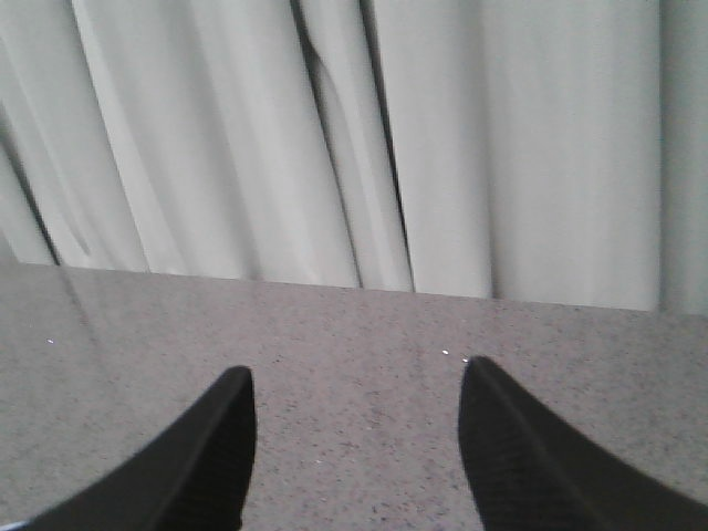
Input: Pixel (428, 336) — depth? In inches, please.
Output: Approximately 22.5 inches.
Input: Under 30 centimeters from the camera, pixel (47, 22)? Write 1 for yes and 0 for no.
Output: 0
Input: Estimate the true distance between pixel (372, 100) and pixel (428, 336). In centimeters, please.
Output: Approximately 25.7 centimeters.
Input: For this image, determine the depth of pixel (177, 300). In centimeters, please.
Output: Approximately 75.2 centimeters.
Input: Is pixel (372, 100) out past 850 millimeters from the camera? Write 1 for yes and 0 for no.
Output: 0
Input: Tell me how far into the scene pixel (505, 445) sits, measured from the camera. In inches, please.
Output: Approximately 3.5 inches.
